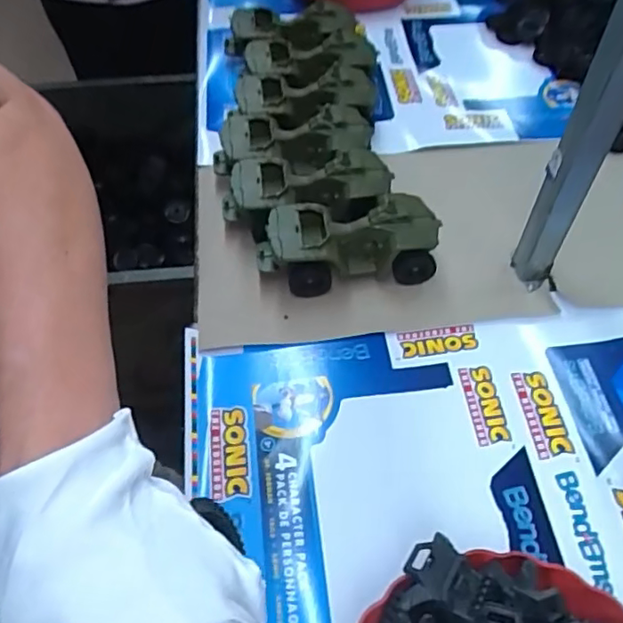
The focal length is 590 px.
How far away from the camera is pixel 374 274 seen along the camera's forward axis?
0.627 m

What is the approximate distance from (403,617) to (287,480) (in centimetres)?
15.5

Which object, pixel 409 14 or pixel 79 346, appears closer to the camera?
pixel 79 346

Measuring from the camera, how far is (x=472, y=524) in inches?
19.56

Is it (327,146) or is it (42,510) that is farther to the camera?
(327,146)

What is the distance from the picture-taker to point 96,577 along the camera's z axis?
200 mm

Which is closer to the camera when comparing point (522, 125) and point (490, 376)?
point (490, 376)

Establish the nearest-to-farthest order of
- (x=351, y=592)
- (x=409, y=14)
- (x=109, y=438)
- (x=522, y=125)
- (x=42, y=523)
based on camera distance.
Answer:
(x=42, y=523) < (x=109, y=438) < (x=351, y=592) < (x=522, y=125) < (x=409, y=14)

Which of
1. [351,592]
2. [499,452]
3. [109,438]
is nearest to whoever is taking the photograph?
[109,438]

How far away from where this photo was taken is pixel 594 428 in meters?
0.540

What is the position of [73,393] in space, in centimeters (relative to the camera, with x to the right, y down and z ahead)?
(-9.7, 3.3, 23.9)

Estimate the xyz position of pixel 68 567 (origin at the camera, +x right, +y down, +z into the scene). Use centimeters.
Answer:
(-8.4, 8.8, 20.2)

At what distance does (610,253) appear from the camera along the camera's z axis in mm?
760

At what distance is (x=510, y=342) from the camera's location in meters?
0.595

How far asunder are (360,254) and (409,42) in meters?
0.490

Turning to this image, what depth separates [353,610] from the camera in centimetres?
45.3

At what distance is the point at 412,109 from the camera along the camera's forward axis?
818 mm

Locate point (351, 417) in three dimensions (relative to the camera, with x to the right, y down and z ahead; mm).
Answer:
(38, 100, 553)

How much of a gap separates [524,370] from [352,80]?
0.416 m

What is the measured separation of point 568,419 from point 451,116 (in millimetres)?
452

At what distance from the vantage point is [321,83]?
74.0 cm

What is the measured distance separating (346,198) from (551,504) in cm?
36.2

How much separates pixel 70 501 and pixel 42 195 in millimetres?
139
